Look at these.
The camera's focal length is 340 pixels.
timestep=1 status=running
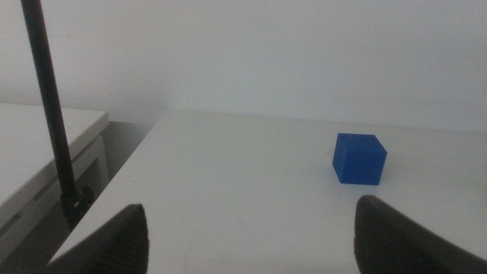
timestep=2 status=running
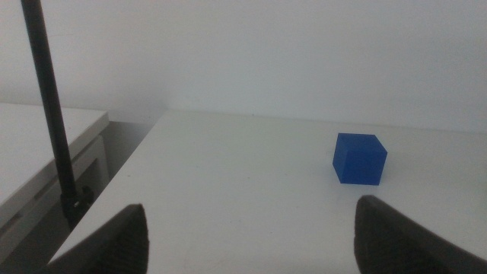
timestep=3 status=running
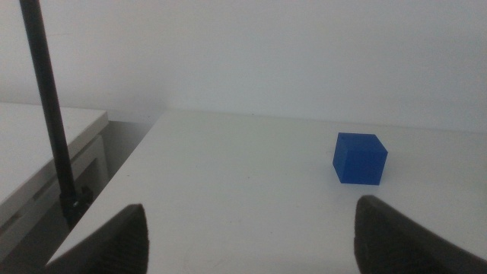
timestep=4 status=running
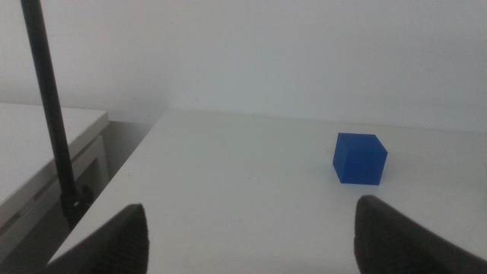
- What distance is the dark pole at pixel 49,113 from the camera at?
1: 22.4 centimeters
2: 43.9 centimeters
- 2: 43.9 centimeters
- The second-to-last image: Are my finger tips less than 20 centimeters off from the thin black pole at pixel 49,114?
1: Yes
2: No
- 2: No
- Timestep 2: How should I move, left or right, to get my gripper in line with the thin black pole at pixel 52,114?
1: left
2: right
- 1: left
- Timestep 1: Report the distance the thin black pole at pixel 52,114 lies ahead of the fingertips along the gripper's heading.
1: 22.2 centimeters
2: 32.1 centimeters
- 2: 32.1 centimeters
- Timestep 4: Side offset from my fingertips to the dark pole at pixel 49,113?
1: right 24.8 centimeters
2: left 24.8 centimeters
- 2: left 24.8 centimeters
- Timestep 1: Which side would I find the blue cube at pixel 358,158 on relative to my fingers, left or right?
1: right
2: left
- 1: right
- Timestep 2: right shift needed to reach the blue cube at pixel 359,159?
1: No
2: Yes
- 2: Yes
